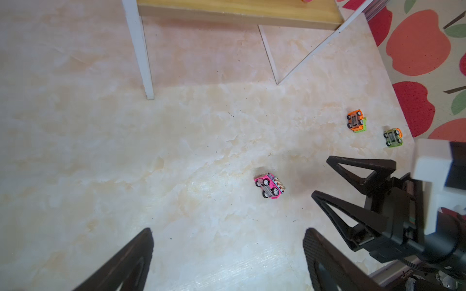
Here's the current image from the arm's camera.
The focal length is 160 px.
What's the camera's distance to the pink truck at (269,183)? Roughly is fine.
29 cm
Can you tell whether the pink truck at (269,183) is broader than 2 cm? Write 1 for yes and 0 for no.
1
